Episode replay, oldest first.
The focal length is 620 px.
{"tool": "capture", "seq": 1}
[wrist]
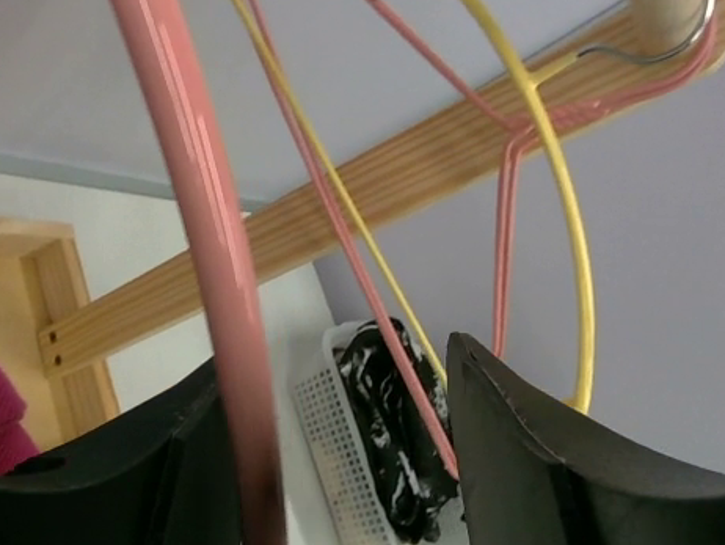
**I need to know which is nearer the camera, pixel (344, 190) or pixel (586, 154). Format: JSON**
{"result": "pixel (344, 190)"}

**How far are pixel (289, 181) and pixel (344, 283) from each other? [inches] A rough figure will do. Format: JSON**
{"result_in": 8}

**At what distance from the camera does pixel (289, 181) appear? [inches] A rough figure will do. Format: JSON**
{"result_in": 39}

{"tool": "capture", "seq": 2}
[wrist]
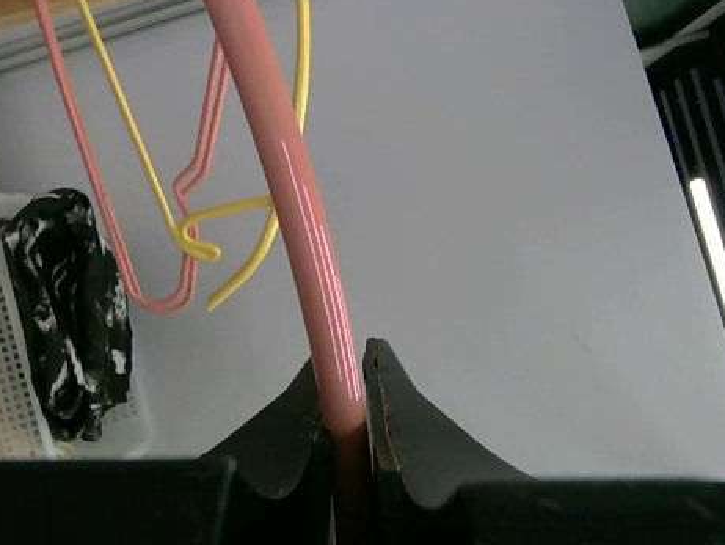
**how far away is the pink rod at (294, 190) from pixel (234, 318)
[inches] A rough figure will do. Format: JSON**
{"result_in": 33}

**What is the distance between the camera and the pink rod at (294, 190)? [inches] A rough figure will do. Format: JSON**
{"result_in": 3}

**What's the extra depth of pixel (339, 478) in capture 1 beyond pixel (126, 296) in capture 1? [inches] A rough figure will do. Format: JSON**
{"result_in": 11}

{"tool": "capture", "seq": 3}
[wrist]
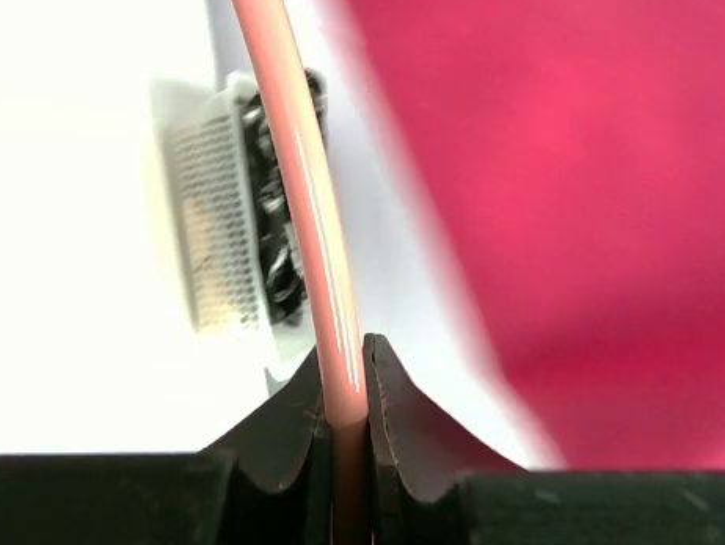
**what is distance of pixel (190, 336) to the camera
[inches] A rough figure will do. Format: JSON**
{"result_in": 28}

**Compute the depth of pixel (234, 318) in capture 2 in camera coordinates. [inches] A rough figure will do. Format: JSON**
{"result_in": 35}

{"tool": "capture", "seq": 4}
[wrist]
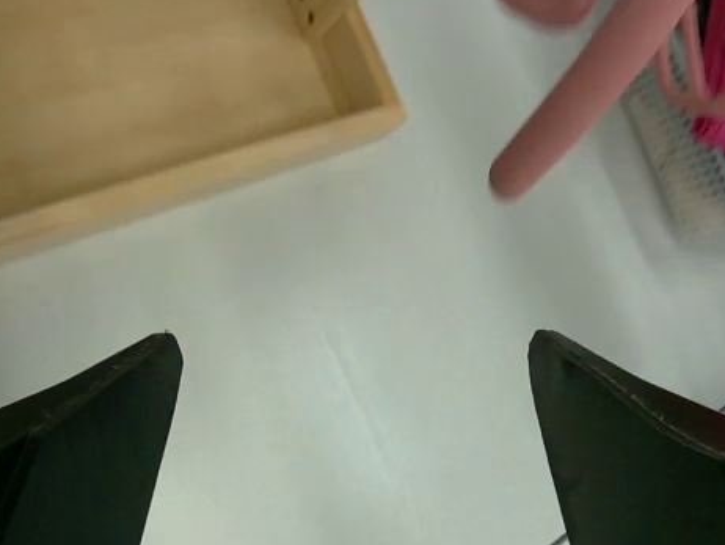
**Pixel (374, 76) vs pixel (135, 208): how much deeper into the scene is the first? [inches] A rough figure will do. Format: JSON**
{"result_in": 3}

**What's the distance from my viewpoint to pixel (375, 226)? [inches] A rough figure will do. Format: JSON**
{"result_in": 21}

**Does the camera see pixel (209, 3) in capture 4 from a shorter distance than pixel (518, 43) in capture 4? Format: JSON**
{"result": true}

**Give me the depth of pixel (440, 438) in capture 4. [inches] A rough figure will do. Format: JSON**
{"result_in": 20}

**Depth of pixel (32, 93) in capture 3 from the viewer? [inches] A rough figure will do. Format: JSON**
{"result_in": 20}

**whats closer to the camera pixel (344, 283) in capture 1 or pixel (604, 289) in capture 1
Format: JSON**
{"result": "pixel (604, 289) in capture 1"}

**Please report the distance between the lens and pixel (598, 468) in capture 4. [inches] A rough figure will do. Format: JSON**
{"result_in": 4}

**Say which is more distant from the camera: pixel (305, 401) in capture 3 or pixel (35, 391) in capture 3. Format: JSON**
{"result": "pixel (35, 391) in capture 3"}

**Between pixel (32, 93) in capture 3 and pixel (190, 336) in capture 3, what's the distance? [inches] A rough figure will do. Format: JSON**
{"result_in": 12}

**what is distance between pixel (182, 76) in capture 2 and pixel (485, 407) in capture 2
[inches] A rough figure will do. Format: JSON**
{"result_in": 26}

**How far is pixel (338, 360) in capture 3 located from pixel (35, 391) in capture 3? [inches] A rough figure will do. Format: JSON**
{"result_in": 18}

